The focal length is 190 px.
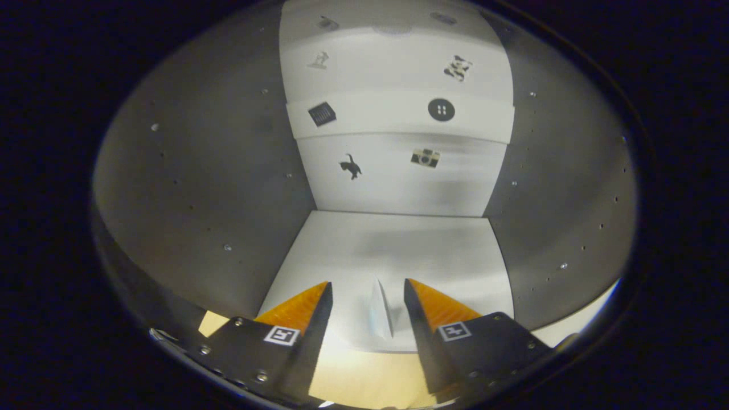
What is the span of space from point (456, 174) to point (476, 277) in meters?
0.18

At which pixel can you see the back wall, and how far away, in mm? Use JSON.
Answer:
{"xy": [398, 188], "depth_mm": 316}

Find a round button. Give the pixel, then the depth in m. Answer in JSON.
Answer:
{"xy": [441, 110], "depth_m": 0.204}

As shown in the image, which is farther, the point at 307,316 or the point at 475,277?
the point at 475,277

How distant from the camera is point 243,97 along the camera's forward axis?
0.14m

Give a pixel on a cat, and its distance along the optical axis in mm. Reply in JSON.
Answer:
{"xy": [351, 167], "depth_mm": 299}

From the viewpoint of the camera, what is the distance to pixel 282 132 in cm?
23.0

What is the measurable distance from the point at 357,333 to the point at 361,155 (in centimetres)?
28.2

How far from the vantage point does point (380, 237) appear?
0.28 meters

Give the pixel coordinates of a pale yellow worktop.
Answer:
[364, 381]

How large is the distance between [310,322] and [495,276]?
24.1 centimetres

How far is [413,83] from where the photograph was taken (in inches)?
7.24

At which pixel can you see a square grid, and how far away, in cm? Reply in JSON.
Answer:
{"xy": [322, 114], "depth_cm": 23.5}

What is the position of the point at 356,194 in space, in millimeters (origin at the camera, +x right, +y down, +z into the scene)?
(-21, -37, 337)

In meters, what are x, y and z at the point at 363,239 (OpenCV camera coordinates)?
(-0.008, 0.047, 0.280)

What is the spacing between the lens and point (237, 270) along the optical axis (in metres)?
0.16

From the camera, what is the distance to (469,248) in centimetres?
24.3

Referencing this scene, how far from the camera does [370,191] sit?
1.080 ft

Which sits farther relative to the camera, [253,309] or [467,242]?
[467,242]

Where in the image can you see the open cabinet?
(187,188)

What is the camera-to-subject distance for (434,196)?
31.3 centimetres

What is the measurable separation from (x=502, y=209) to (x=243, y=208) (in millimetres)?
357
